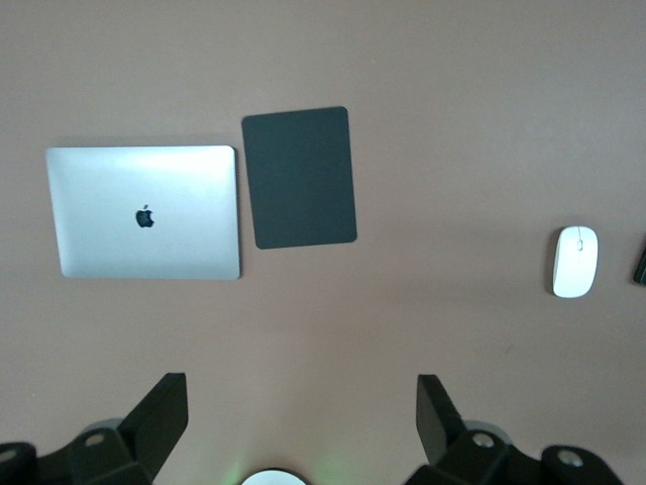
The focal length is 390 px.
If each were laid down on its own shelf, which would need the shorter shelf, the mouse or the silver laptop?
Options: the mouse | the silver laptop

the mouse

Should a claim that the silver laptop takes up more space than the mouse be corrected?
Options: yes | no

no

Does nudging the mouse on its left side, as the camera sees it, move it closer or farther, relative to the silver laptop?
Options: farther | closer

farther

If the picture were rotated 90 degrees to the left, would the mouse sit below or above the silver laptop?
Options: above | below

above

